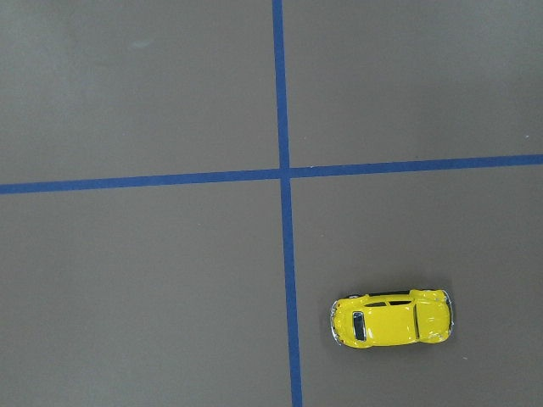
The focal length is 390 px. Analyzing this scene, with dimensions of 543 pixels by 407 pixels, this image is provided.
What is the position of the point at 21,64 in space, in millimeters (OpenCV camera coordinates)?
(-260, -147, 407)

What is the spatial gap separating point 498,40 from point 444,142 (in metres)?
0.12

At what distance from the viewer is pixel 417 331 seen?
350 mm

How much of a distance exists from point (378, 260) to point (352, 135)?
12.6cm

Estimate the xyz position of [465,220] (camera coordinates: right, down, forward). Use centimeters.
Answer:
(18.8, 1.4, 38.3)

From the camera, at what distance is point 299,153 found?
1.285 ft

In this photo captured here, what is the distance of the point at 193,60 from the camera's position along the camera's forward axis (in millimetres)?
400

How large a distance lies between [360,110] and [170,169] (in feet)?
0.65

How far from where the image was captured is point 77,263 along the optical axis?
1.293 ft

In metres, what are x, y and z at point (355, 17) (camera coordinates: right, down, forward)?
(0.085, -0.189, 0.396)

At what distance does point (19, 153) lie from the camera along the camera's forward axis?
402 millimetres

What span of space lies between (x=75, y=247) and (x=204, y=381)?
0.606ft

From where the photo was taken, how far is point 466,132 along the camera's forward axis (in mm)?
386

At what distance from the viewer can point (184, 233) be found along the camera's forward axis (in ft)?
1.28

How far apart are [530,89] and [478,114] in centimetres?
5.8

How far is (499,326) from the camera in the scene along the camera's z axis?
377mm

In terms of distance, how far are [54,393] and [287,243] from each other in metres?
0.27

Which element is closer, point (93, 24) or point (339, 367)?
point (339, 367)

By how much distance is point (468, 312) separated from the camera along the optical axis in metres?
0.38
